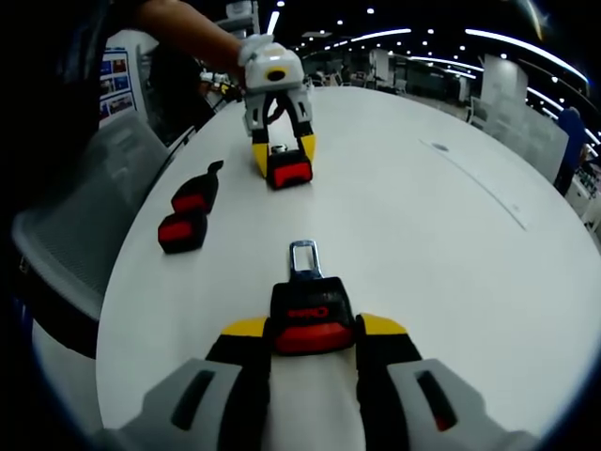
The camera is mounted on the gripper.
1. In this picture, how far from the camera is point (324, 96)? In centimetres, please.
The depth is 84.7cm.
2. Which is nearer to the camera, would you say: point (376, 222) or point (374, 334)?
Point (374, 334), it seems.
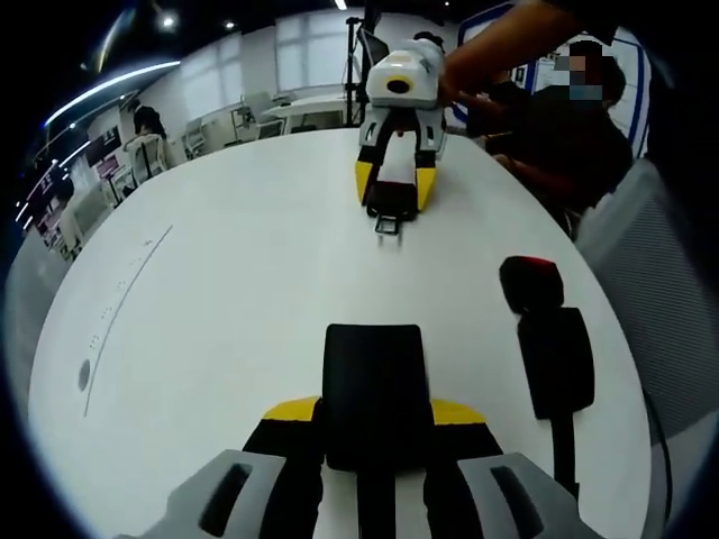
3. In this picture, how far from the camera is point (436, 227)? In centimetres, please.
The depth is 23.0cm.
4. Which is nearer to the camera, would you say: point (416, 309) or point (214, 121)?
Point (416, 309), it seems.
